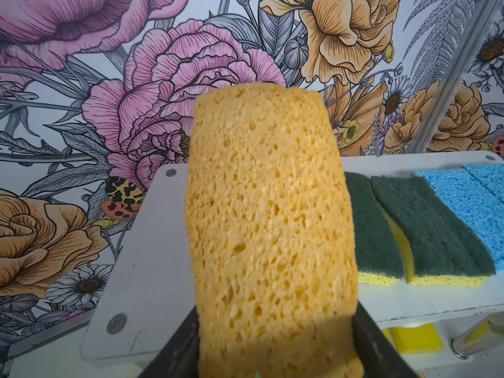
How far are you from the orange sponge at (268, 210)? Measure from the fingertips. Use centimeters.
Something like 5.0 centimeters.
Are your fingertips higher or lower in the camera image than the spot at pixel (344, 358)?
The fingertips are higher in the camera image.
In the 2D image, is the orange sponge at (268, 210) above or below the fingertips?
In the 2D image, the orange sponge at (268, 210) is above the fingertips.
